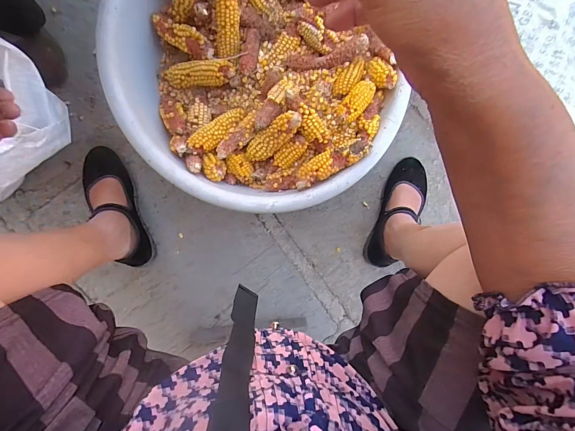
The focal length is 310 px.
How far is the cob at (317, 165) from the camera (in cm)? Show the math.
Edges: (297, 177), (332, 153)
Physical size ≈ 6.9 cm
Size in pixels = √((332 − 297)² + (177 − 153)²) = 42 px
Depth = focal length × physical size / size in pixels = 310 × 6.9 / 42 = 50.9 cm
